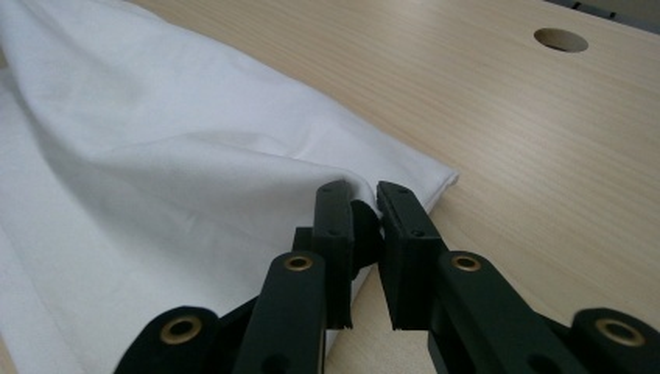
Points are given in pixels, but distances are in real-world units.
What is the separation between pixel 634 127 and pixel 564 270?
0.507 feet

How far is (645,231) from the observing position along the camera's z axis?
19.0cm

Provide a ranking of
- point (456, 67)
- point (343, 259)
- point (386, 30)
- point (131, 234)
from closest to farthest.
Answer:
point (343, 259) → point (131, 234) → point (456, 67) → point (386, 30)

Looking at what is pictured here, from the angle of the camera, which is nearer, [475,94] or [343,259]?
[343,259]

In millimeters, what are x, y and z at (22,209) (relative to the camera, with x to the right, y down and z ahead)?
(-172, 13, 189)

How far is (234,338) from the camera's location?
62 millimetres

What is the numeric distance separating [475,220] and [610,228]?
0.076 meters

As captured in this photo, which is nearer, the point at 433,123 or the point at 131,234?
the point at 131,234

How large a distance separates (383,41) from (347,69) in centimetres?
6.3

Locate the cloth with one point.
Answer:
(157, 156)

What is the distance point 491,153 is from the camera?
0.747 feet

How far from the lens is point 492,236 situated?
0.186m

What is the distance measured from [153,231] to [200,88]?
89mm

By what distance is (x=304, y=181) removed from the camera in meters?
0.132

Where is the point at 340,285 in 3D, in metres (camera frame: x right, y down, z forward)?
(0.002, 0.022, 0.074)

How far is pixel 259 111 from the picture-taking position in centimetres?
19.0

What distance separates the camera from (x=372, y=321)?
15.5 centimetres

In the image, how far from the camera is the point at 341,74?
28.7 centimetres
